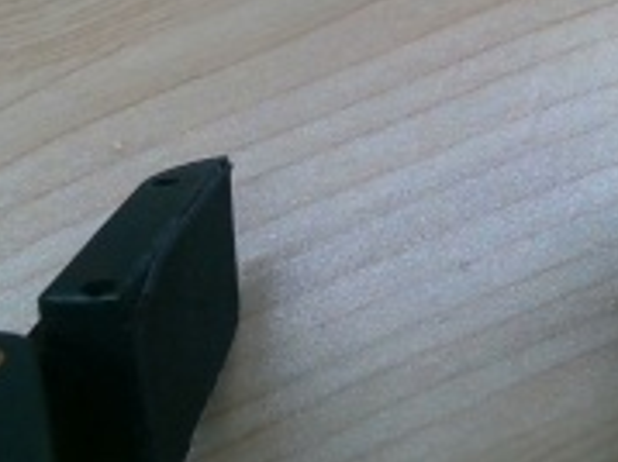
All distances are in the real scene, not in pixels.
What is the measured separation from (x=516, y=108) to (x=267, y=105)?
4.3 centimetres

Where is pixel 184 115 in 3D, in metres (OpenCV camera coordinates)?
(-0.021, -0.020, 0.131)

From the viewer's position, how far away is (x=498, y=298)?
11.4 centimetres

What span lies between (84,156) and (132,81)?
16 mm

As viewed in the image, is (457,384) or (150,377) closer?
(150,377)

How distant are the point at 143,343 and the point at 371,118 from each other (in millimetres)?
70

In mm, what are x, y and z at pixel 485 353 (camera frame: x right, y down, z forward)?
(26, 18, 111)

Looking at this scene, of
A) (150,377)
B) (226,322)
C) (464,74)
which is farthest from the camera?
(464,74)

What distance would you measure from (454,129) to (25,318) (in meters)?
0.07

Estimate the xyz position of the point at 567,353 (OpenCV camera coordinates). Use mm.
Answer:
(39, 18, 110)

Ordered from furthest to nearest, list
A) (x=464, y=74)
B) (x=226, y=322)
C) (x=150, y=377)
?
(x=464, y=74)
(x=226, y=322)
(x=150, y=377)

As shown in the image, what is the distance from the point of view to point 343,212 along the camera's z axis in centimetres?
12.2

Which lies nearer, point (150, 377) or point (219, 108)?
point (150, 377)

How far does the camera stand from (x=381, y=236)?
0.12 meters

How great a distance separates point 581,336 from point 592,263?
12 mm

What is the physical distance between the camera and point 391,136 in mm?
126

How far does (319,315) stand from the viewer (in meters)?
0.12

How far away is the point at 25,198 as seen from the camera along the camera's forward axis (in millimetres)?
127

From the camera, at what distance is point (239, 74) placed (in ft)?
0.44

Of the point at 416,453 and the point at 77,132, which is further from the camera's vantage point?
the point at 77,132

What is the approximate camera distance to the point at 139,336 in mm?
69

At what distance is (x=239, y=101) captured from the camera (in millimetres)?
131

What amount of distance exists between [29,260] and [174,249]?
0.179 feet
